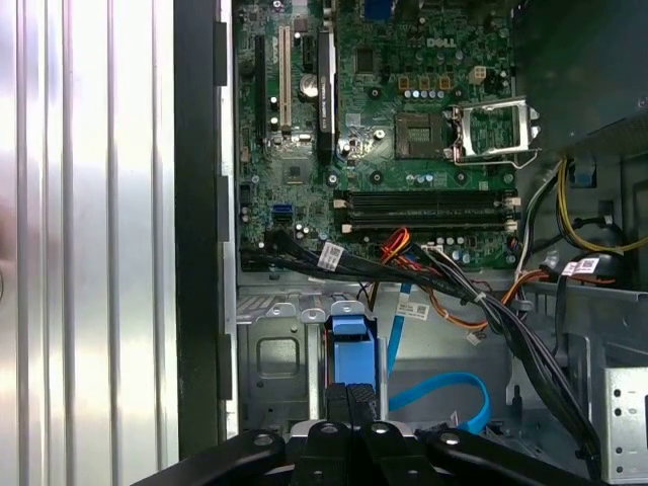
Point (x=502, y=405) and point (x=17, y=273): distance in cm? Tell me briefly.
Close to 45.7 cm.
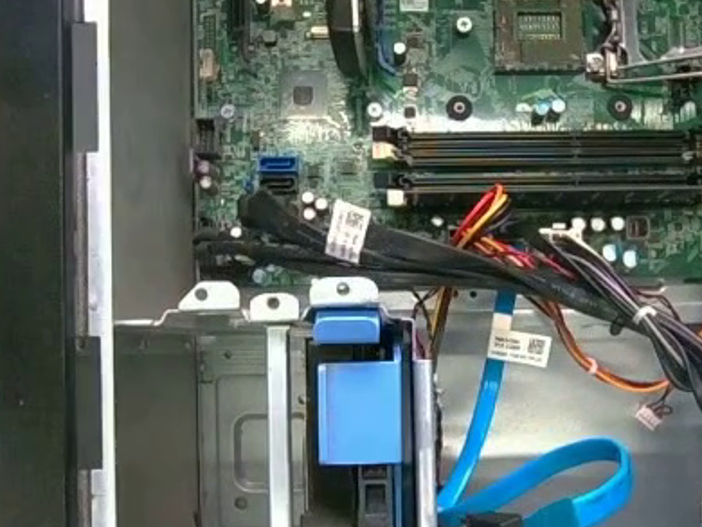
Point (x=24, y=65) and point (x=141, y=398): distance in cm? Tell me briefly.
Close to 12.6 cm.
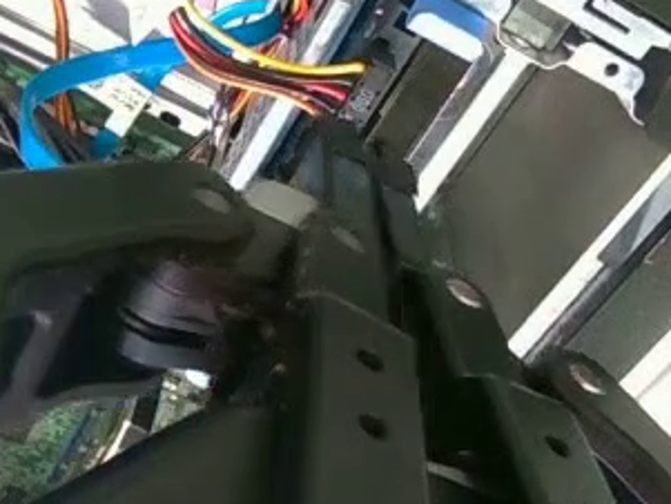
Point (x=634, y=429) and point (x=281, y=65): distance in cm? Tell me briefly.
Close to 11.7 cm.
